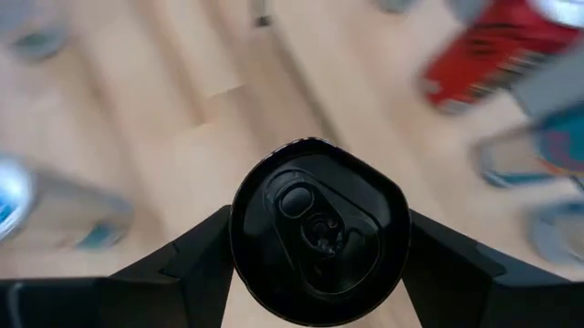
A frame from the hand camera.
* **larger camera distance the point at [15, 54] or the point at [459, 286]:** the point at [15, 54]
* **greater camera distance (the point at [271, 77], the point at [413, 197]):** the point at [271, 77]
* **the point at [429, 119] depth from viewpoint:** 296 mm
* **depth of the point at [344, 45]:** 306 mm
